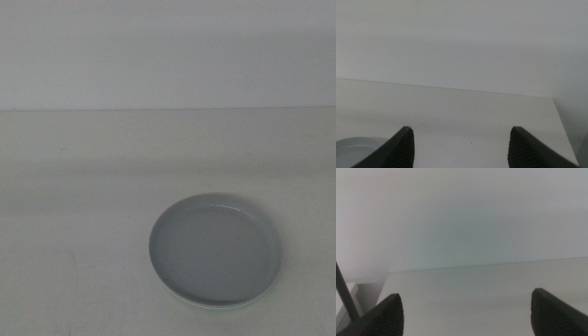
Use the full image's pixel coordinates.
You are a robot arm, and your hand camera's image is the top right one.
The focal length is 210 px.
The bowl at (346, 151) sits 0.43 meters from the gripper's fingertips.
